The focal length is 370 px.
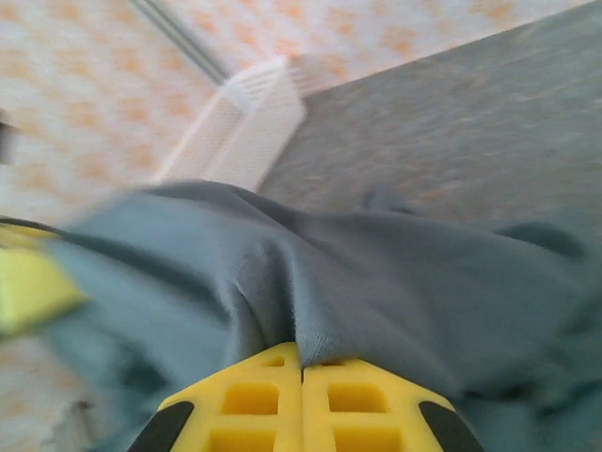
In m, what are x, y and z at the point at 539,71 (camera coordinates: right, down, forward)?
(0.249, -0.161, 0.386)

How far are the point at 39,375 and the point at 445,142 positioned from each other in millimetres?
779

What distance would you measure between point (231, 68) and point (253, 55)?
92 mm

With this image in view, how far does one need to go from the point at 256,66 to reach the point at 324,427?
758 millimetres

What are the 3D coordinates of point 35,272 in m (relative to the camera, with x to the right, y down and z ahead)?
(-0.111, 0.020, 0.150)

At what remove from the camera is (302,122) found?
2.271 ft

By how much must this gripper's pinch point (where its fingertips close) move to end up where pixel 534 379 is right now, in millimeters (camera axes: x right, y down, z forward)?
(135, 57, 122)

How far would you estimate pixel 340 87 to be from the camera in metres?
0.671

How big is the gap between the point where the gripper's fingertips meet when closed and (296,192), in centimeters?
48.6

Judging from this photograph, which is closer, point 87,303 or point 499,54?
point 87,303

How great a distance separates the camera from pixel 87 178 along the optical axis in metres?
0.691

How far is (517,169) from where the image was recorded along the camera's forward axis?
13.36 inches

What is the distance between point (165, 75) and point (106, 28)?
0.127 metres

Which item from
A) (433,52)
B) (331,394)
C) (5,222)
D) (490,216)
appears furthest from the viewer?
(433,52)

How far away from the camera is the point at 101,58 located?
0.692 meters

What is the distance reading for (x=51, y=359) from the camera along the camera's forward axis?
2.201 feet

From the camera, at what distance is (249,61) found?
2.493ft

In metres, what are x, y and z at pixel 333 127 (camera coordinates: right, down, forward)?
(0.047, -0.157, 0.606)

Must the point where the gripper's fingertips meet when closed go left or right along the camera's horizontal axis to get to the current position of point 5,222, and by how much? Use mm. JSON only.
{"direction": "left", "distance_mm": 153}

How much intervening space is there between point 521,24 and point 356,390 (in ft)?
1.728

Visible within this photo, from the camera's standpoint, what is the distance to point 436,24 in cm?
50.1

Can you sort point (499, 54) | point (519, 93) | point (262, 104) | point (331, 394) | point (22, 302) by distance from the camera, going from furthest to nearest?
point (262, 104) → point (499, 54) → point (519, 93) → point (22, 302) → point (331, 394)

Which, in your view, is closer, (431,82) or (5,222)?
(5,222)

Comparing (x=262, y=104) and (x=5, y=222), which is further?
(x=262, y=104)

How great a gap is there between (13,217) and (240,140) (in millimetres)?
414

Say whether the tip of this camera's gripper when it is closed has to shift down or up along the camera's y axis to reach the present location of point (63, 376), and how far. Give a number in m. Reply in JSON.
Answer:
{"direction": "down", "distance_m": 0.253}

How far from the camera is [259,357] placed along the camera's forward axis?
0.269ft
